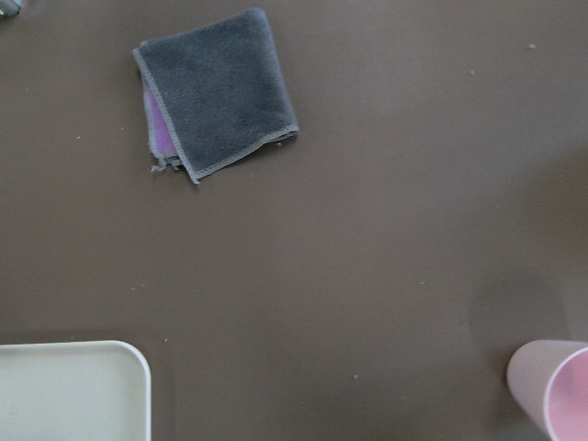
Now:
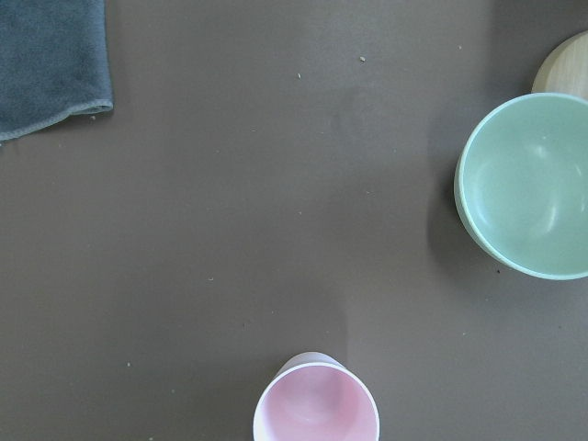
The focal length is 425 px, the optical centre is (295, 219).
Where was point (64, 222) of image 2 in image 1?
[270, 247]
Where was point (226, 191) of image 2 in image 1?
[421, 195]
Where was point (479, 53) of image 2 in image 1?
out of view
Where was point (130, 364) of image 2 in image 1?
[358, 374]
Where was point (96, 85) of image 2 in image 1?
[283, 112]
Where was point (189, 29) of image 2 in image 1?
[356, 45]
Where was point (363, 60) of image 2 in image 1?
[533, 47]
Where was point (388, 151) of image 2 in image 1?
[575, 133]
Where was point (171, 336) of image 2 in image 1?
[393, 342]
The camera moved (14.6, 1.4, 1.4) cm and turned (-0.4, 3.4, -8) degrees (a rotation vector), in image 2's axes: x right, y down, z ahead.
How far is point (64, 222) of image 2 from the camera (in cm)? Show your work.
Same point in image 1: (270, 247)
Lens distortion: small
Corrected for the turn = (270, 247) rotated by (0.4, -3.4, 8) degrees = (241, 239)
Disparity in x = 241 - 64 = 177 px
Pixels from centre = 241 - 295 = -54 px
Depth = (focal length * move right - pixels from centre * move ahead) / disparity = (425 * 14.6 - (-54) * 1.4) / 177 = (6205 - (-75.6)) / 177 = 6280.6 / 177 = 35.5 cm
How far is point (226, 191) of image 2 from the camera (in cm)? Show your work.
Same point in image 1: (421, 195)
Lens distortion: small
Corrected for the turn = (421, 195) rotated by (0.4, -3.4, 8) degrees = (396, 208)
Disparity in x = 396 - 226 = 170 px
Pixels from centre = 396 - 295 = 101 px
Depth = (focal length * move right - pixels from centre * move ahead) / disparity = (425 * 14.6 - 101 * 1.4) / 170 = (6205 - 141.4) / 170 = 6063.6 / 170 = 35.7 cm
